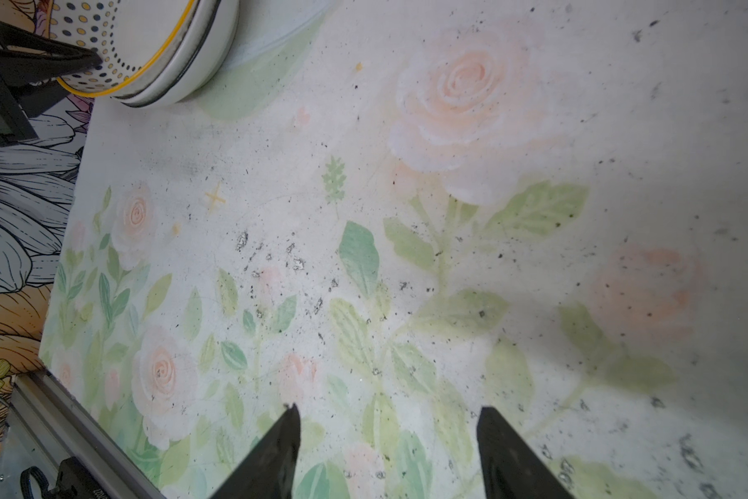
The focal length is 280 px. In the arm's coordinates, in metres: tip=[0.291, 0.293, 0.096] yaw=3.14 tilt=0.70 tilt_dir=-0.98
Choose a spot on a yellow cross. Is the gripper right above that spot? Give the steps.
Yellow cross: at (215, 198)
Spot straight below the gripper: (445, 365)
Error right in the image ≈ -0.222 m
Error up in the image ≈ 0.129 m
Image right, in the arm's axes = (cos(yaw), sin(yaw)) = (cos(3.14), sin(3.14)) = (-1.000, 0.002)
Image up, in the arm's axes = (-sin(yaw), cos(yaw)) = (-0.002, -1.000)
Move = error right × image right + error up × image up = -0.222 × (-1.000, 0.002) + 0.129 × (-0.002, -1.000) = (0.222, -0.129) m
Target = tip + move = (0.291, 0.293) + (0.222, -0.129) = (0.513, 0.164) m
Distance to move = √(0.222² + (-0.129)²) = 0.257 m
Lined up (within 0.02 m)? 0.257 ≥ 0.02, so no
